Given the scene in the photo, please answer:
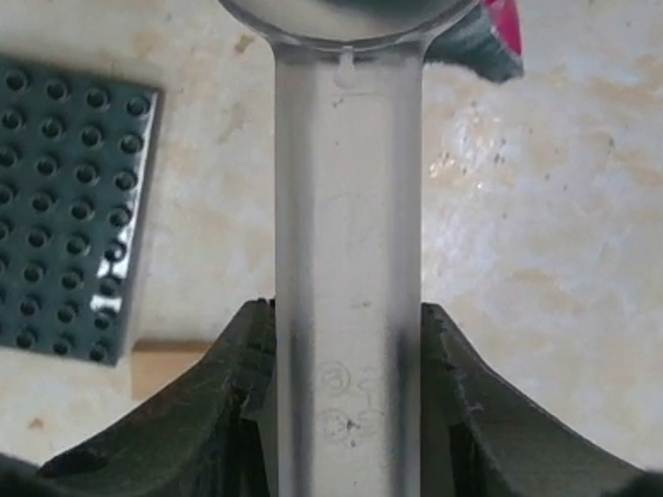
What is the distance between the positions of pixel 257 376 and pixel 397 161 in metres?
0.038

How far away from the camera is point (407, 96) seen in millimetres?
111

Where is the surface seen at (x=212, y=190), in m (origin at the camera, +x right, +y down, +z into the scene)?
(-0.052, -0.026, 0.329)

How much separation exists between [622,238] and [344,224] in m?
0.262

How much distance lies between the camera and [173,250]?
13.25 inches

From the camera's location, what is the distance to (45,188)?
317mm

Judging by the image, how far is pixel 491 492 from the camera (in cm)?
6.3

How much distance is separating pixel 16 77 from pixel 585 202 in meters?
0.251

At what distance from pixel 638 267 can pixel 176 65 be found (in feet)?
0.753

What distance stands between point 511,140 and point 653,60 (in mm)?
71

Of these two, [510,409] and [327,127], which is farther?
[327,127]

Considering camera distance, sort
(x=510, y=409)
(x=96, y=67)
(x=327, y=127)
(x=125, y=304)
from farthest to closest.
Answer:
(x=125, y=304) > (x=96, y=67) > (x=327, y=127) > (x=510, y=409)

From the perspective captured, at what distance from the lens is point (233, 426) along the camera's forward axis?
0.287 feet

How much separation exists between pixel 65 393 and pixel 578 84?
0.903 feet

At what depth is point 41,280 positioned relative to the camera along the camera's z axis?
1.079 feet

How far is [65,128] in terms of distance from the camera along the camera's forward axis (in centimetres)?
30.9

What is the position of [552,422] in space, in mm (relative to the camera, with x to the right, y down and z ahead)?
(26, 21, 87)

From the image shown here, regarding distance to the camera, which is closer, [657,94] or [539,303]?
[657,94]

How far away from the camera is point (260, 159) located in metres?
0.325

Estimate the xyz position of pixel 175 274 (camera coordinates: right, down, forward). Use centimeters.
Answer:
(-7.0, 1.1, 34.0)

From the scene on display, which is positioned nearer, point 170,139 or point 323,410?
point 323,410

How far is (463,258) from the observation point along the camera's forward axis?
1.117ft

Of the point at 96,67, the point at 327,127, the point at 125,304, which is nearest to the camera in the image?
the point at 327,127
